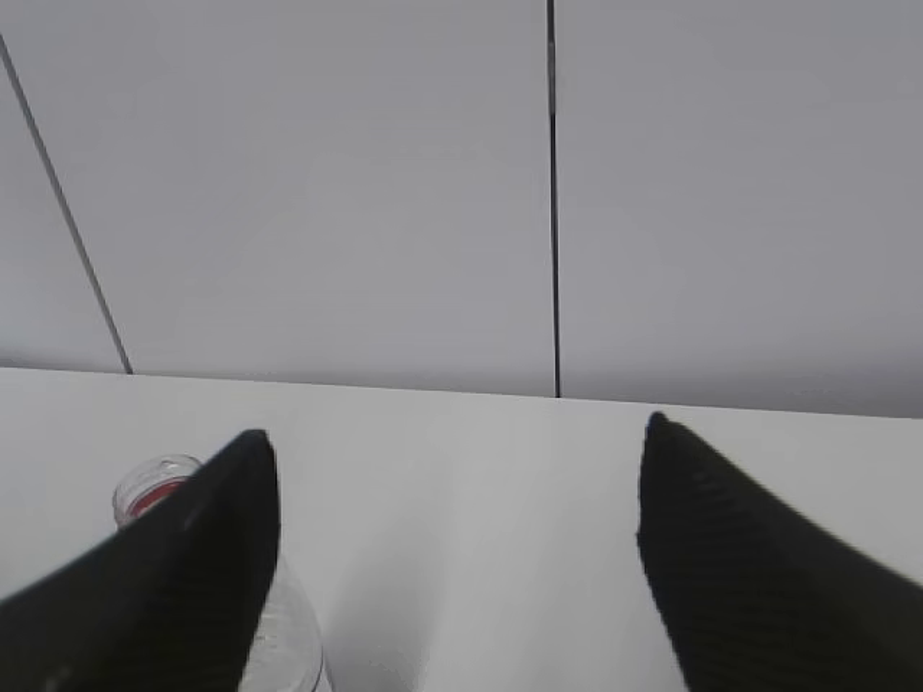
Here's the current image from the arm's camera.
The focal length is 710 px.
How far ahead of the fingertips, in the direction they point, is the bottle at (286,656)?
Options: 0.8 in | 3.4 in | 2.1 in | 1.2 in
3.4 in

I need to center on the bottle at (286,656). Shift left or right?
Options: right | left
left

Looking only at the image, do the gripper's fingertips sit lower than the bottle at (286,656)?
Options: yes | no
no

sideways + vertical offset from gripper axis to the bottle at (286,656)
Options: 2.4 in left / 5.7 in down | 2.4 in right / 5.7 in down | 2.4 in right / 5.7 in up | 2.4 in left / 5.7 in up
2.4 in left / 5.7 in down

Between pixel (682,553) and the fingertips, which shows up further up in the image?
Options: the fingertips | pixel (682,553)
the fingertips

